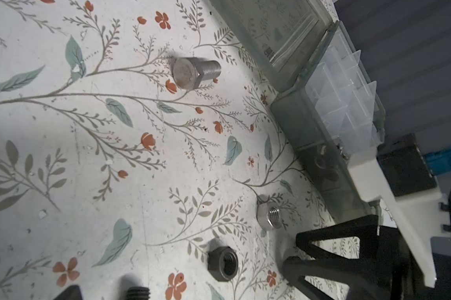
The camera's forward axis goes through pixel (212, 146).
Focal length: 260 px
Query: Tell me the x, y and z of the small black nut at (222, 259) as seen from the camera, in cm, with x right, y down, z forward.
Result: 0.6, 7.5, 19.1
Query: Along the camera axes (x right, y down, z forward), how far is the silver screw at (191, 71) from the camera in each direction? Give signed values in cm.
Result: -1.8, -5.8, 21.1
